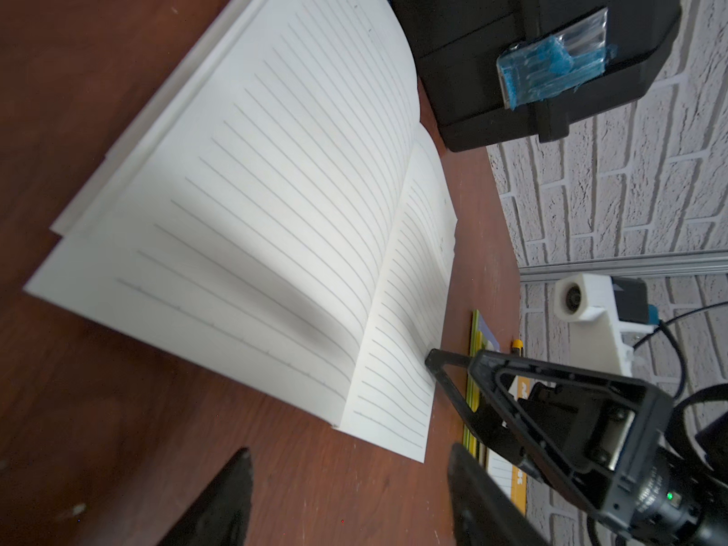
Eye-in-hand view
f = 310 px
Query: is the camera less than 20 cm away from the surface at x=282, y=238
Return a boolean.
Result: true
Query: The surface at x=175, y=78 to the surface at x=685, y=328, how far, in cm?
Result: approx. 93.9 cm
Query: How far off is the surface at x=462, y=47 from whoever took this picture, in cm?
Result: approx. 26.5 cm
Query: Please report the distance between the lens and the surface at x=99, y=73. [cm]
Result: approx. 8.9 cm
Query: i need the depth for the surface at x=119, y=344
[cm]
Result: approx. 8.7 cm
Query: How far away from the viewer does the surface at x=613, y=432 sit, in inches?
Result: approx. 6.2 in
